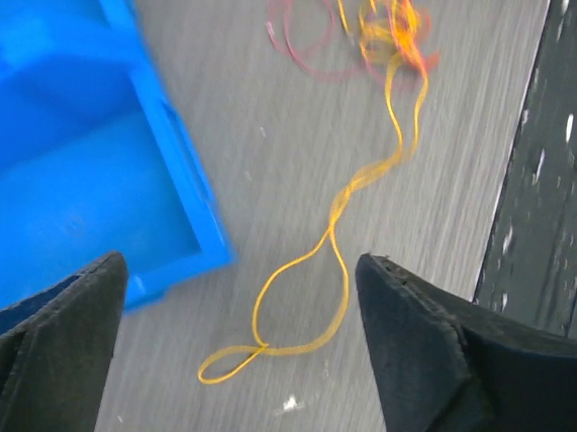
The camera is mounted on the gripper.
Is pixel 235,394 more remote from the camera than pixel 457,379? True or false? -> true
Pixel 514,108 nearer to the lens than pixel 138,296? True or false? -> false
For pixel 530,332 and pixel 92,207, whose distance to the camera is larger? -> pixel 92,207
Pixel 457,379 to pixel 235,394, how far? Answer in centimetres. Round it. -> 26 centimeters
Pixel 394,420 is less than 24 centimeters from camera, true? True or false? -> true
